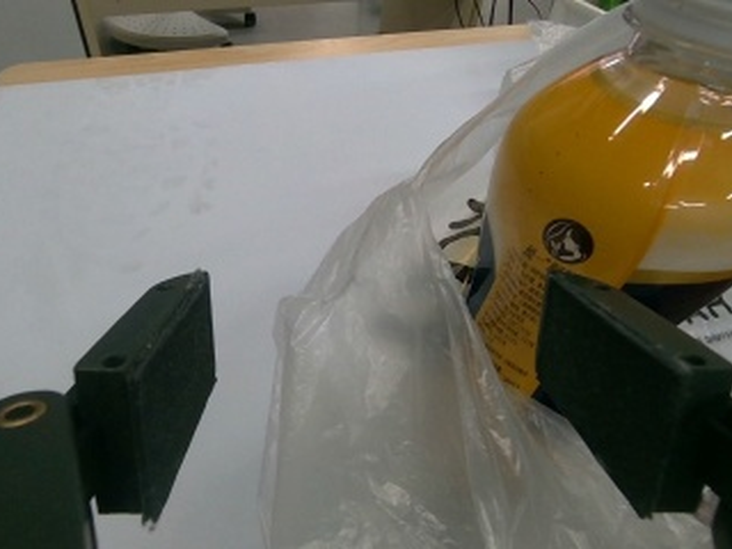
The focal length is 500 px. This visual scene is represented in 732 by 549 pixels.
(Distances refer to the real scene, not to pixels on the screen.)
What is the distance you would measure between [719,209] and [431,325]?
0.413 ft

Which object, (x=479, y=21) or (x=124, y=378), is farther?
(x=479, y=21)

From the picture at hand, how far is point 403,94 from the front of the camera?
39.8 cm

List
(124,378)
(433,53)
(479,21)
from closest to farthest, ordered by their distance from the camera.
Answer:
1. (124,378)
2. (433,53)
3. (479,21)

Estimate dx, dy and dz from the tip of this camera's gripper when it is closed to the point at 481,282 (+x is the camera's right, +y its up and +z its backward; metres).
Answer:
(0.033, 0.005, -0.031)

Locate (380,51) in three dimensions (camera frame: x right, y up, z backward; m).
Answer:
(0.013, 0.207, -0.464)

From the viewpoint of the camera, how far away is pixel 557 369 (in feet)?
0.307

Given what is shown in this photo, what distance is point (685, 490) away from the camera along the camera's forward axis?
0.071 m

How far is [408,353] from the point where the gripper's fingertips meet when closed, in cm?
9.9

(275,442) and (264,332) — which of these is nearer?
(275,442)

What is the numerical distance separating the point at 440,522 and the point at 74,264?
0.659 feet

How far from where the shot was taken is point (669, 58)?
96 mm

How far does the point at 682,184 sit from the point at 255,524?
0.154 metres

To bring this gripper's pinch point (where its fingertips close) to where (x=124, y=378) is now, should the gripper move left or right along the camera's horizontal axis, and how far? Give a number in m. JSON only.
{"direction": "left", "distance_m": 0.032}

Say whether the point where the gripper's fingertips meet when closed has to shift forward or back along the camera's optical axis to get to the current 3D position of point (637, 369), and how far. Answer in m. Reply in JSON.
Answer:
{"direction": "back", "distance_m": 0.040}

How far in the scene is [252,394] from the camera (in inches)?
7.75

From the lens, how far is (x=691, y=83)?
3.79 inches

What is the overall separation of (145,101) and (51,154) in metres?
0.084

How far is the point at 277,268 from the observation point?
24.8 centimetres

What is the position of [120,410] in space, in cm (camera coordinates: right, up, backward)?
(-3.3, -1.9, -6.5)

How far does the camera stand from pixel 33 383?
18.6 centimetres

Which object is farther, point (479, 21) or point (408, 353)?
point (479, 21)

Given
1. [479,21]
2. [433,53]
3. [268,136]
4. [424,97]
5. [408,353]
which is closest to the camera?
[408,353]

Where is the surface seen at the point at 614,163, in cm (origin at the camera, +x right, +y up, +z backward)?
(4.8, 2.2, -10.0)

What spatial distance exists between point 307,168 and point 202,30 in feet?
5.330

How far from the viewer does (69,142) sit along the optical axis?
0.303m
